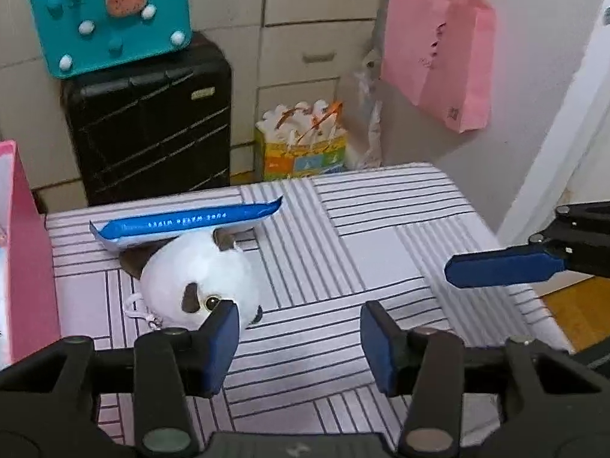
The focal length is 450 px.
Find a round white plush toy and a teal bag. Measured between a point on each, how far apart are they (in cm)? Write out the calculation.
Round white plush toy: at (196, 283), depth ≈ 25.7 cm
Teal bag: at (109, 9), depth ≈ 70.7 cm
Offset in the image plane ≈ 48.5 cm
Depth offset = 70.7 - 25.7 = 45.0 cm
Straight-line distance = √(offset in the image plane² + depth offset²) = √(48.5² + 45.0²) = 66.2 cm
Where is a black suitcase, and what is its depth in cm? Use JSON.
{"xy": [148, 129], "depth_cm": 88.8}
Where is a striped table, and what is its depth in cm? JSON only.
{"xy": [379, 250], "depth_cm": 38.9}
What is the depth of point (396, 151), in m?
1.245
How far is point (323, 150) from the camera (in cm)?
129.9
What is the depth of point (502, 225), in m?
0.912
